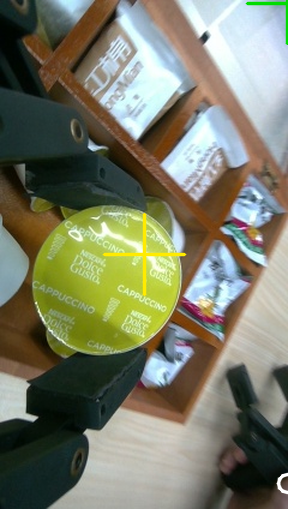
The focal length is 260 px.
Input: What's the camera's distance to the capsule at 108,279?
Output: 3 inches
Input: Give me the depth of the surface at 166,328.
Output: 7 inches
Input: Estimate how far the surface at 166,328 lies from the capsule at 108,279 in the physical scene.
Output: 4 inches
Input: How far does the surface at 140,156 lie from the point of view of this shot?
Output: 6 inches
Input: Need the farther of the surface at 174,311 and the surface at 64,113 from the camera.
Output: the surface at 174,311
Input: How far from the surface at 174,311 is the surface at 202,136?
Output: 5 inches
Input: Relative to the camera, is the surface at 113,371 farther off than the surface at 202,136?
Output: no
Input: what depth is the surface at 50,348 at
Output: 6 inches
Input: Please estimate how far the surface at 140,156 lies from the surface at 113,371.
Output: 4 inches
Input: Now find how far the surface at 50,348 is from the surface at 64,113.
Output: 6 inches
